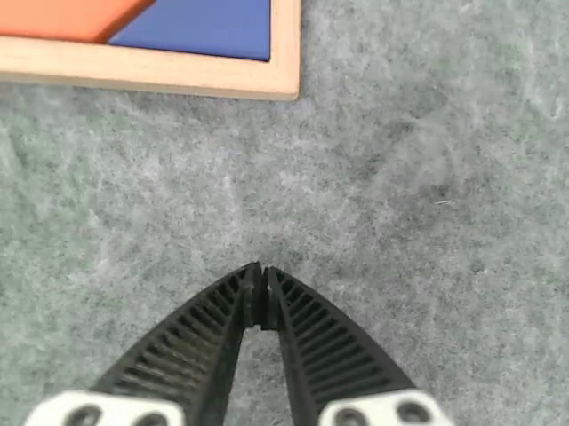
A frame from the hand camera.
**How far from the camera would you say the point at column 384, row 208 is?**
Looks like 14.3 centimeters.

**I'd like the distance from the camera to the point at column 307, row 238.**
13.7 centimeters from the camera.

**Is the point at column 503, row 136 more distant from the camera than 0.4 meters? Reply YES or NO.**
NO.

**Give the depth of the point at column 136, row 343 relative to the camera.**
9.0 centimeters or so.

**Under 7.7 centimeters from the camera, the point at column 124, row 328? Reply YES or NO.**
NO.

